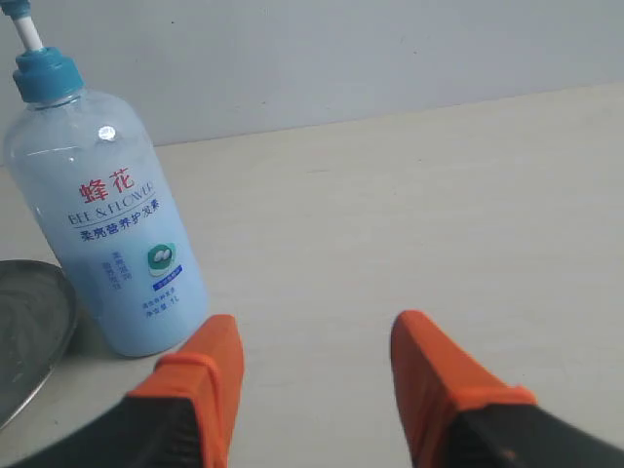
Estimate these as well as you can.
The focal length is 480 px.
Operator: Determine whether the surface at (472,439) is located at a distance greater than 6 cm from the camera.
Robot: Yes.
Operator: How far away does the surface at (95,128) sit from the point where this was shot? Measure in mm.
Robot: Around 281 mm.
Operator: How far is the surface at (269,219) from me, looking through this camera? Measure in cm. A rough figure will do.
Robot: Around 51 cm.
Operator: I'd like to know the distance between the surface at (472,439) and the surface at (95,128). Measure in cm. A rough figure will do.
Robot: Around 27 cm.
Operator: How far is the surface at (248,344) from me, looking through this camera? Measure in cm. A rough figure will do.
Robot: Around 37 cm.
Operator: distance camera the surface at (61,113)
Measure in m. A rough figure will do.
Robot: Around 0.28 m.
